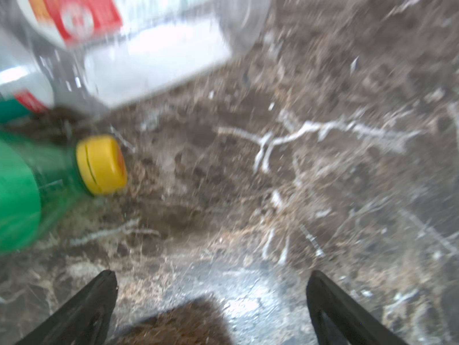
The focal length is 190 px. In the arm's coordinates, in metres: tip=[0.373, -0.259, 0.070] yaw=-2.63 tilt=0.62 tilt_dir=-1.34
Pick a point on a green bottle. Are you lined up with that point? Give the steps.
Green bottle: at (11, 182)
Where the gripper would land if it went straight down: (197, 251)
Gap right in the picture ~ -0.093 m
Gap up in the picture ~ 0.045 m
Picture right, in the arm's axes = (cos(yaw), sin(yaw)) = (cos(-2.63), sin(-2.63)) = (-0.872, -0.490)
Picture up, in the arm's axes = (-sin(yaw), cos(yaw)) = (0.490, -0.872)
Move = gap right * picture right + gap up * picture up = -0.093 * (-0.872, -0.490) + 0.045 * (0.490, -0.872) = (0.103, 0.006) m
Goal = tip + move = (0.373, -0.259) + (0.103, 0.006) = (0.476, -0.253) m
Length of the move = sqrt(0.103**2 + 0.006**2) = 0.103 m
Lined up (within 0.02 m)? 0.103 >= 0.02, so no
